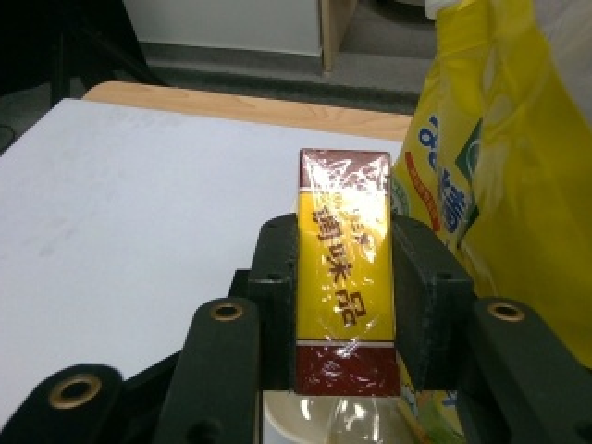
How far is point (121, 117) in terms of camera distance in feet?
1.389

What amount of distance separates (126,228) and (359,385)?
290mm

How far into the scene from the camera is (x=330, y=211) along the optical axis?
10.7cm

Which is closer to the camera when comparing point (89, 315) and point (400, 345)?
point (400, 345)

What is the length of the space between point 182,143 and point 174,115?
0.149 feet

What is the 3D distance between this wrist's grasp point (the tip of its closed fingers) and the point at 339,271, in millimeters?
14

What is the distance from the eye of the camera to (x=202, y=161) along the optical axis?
0.372m

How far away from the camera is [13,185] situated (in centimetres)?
37.7

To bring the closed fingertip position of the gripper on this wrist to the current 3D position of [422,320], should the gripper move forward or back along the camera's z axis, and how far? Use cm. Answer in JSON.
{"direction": "back", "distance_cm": 3.5}

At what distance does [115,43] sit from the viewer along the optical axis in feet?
4.227

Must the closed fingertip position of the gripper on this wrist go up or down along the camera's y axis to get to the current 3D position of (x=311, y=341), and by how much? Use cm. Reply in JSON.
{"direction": "down", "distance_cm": 1.9}

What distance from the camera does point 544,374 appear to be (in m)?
0.055

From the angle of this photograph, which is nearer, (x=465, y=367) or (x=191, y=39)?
(x=465, y=367)

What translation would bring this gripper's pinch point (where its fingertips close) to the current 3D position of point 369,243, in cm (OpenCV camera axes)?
(0.7, -0.3, -1.0)

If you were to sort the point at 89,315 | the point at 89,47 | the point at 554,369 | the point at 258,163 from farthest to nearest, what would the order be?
the point at 89,47
the point at 258,163
the point at 89,315
the point at 554,369

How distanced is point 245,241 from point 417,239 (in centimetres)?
23.3

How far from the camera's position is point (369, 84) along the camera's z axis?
140.8cm

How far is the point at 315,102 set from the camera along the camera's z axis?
1380mm

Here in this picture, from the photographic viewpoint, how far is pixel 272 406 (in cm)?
19.4

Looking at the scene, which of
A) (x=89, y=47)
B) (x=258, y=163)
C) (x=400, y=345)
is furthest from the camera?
(x=89, y=47)

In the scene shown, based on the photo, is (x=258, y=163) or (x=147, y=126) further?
(x=147, y=126)

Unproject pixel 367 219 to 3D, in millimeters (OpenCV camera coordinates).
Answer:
(19, -1, 105)

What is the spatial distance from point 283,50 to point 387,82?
38.9cm

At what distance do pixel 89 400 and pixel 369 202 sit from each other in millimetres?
77

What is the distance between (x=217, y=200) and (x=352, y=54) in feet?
4.467

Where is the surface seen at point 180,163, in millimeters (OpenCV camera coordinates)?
(-107, -54, 374)

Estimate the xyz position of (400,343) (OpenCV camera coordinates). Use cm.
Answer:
(2.4, 2.7, 9.0)
